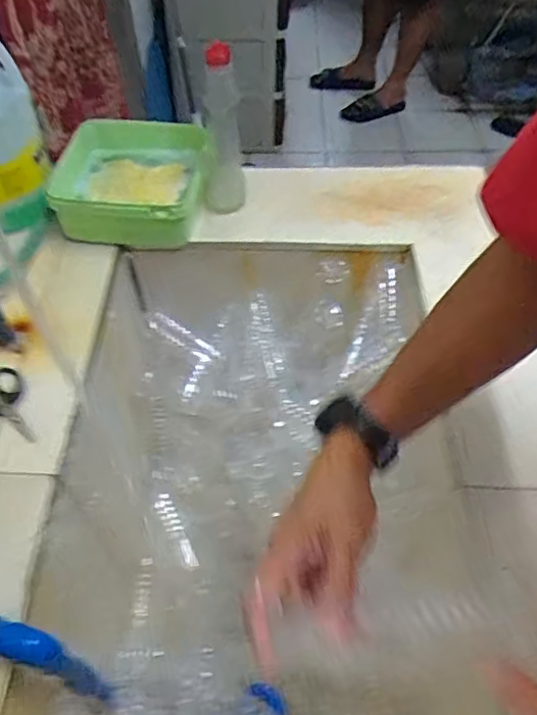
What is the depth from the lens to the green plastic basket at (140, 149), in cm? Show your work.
Edge pixels: (47, 181), (207, 181)
Actual span across the view ≈ 22.4 cm
Span in the image = 207 - 47 = 160 px
Focal length ≈ 590 px
Distance = focal length * actual span / span in the image = 590 * 22.4 / 160 = 82.6 cm
